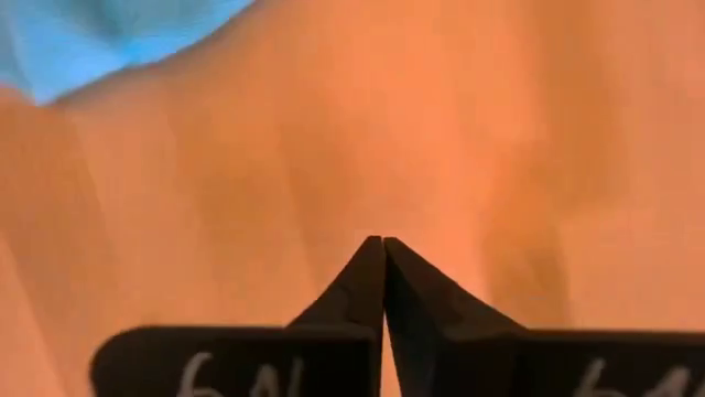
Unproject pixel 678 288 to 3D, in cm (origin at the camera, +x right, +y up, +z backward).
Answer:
(19.8, -5.5, -21.2)

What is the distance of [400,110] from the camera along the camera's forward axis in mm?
186

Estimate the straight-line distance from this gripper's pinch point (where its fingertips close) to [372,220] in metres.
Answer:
0.082

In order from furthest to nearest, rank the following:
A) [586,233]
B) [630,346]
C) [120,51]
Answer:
1. [586,233]
2. [120,51]
3. [630,346]

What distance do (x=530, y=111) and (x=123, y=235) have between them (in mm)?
223

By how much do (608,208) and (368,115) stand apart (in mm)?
148

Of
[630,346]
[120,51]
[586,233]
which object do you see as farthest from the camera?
[586,233]

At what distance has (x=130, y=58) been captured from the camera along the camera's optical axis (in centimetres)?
17.0

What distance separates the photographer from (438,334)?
0.061 meters

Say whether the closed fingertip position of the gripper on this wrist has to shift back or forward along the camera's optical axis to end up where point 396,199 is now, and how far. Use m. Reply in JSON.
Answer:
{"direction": "forward", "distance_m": 0.082}

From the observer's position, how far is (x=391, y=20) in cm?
18.0

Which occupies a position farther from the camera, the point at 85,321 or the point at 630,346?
the point at 85,321

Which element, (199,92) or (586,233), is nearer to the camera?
(199,92)

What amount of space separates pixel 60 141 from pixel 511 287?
0.815 ft

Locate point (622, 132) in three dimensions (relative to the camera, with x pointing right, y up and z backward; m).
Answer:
(0.154, 0.036, -0.198)

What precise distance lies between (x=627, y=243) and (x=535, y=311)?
6.7 centimetres

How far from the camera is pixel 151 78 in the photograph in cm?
17.3

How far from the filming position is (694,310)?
0.215 m

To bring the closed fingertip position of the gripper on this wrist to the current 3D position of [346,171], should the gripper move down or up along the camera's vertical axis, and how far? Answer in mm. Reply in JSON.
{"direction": "up", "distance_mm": 32}

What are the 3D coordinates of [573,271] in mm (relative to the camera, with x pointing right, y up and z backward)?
(131, -43, -205)

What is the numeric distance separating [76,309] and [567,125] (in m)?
0.279

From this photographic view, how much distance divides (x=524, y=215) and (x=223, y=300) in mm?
171

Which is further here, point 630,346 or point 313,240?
point 313,240

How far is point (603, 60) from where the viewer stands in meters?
0.192

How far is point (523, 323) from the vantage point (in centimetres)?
20.6

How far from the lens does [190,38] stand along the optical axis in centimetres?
17.2

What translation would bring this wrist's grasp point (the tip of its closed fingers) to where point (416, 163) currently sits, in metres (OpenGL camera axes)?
(0.026, 0.036, -0.081)
